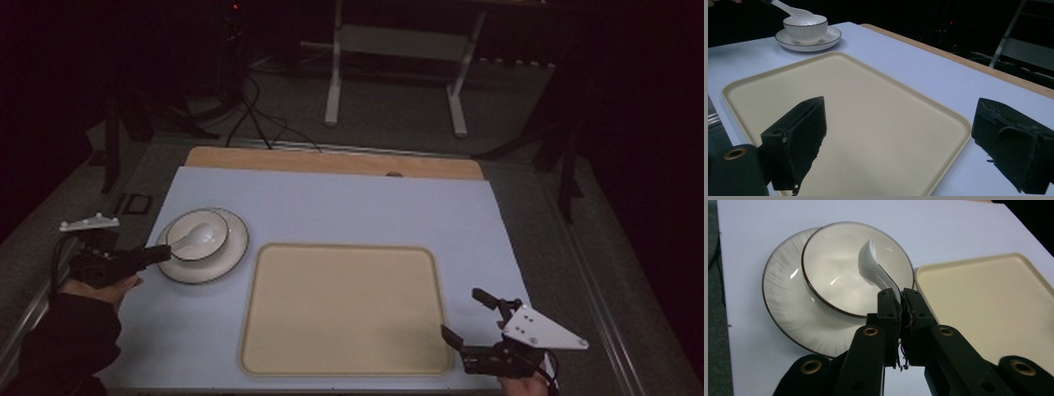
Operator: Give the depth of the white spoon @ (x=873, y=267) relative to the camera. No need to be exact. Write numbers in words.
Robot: Six inches.
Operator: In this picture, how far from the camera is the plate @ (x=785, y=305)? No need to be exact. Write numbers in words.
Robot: Seven inches.
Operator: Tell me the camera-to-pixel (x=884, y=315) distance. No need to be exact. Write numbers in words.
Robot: Three inches.
